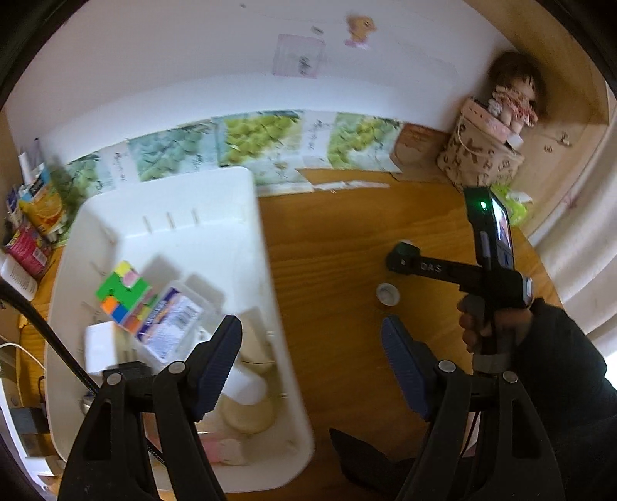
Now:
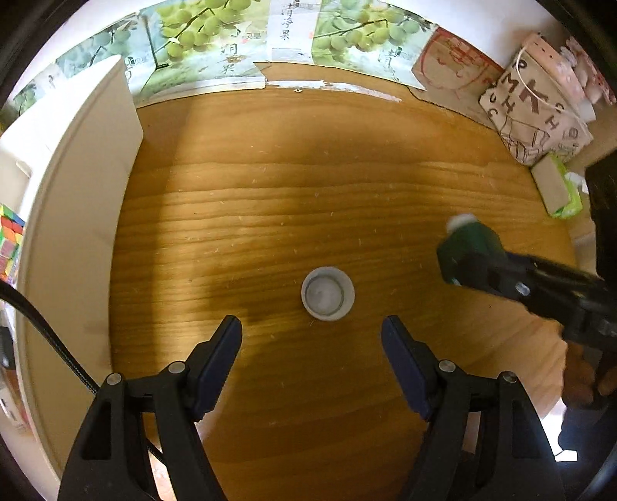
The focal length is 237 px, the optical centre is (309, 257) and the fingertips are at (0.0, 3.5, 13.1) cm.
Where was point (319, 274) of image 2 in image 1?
[381, 288]
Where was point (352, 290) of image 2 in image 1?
[397, 295]
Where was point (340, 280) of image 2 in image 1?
[391, 291]
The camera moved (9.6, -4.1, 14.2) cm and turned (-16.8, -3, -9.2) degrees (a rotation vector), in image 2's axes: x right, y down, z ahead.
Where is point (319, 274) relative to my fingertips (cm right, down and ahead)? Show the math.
In image 1: (381, 288)
Lens distortion: small
Without the rotation = (381, 288) rotated by (16.8, 3, 9.2) degrees = (394, 231)
Parallax in x = 394 - 319 = 75 px
Pixels from centre = 394 - 309 = 85 px
Depth = (focal length * move right - pixels from centre * move ahead) / parallax = (237 * 9.6 - 85 * 14.2) / 75 = (2275.2 - 1207) / 75 = 1068.2 / 75 = 14.2 cm
Right of the camera = (x - centre x) * depth / focal length = (319 - 309) * 14.2 / 237 = 0.6 cm
Down from the camera = (y - centre y) * depth / focal length = (274 - 257) * 14.2 / 237 = 1.0 cm
Offset = (right, down, depth) - fingertips = (0.6, 1.0, 14.2) - (0.0, 3.5, 13.1) = (0.6, -2.5, 1.1) cm
Between the fingers? no
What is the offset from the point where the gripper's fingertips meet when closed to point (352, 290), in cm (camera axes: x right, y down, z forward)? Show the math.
In image 1: (397, 295)
Lens distortion: too large to triangulate
Depth: about 14.1 cm
Right of the camera = (x - centre x) * depth / focal length = (352 - 309) * 14.1 / 237 = 2.6 cm
Down from the camera = (y - centre y) * depth / focal length = (290 - 257) * 14.1 / 237 = 2.0 cm
Offset = (right, down, depth) - fingertips = (2.6, 2.0, 14.1) - (0.0, 3.5, 13.1) = (2.6, -1.5, 1.0) cm
Between the fingers? maybe
